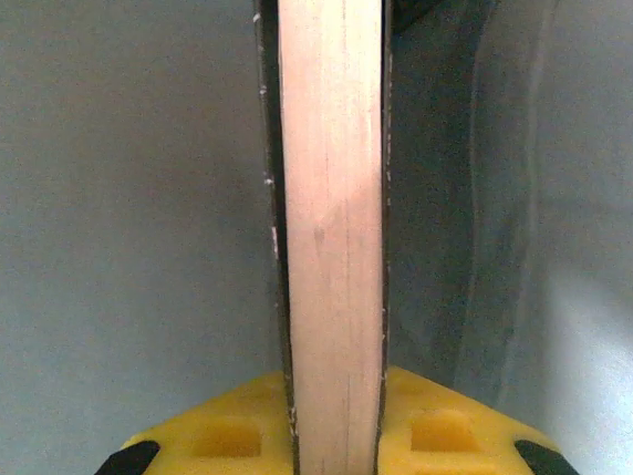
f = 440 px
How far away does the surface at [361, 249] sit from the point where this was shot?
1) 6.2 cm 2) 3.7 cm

1

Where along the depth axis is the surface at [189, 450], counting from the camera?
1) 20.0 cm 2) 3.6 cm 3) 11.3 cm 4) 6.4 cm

4

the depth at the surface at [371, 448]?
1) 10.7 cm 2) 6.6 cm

2

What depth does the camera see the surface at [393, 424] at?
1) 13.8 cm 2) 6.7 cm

2

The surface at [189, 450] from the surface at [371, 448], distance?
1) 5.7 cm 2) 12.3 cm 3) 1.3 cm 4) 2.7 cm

4

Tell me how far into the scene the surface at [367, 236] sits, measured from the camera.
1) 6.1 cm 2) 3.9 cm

1

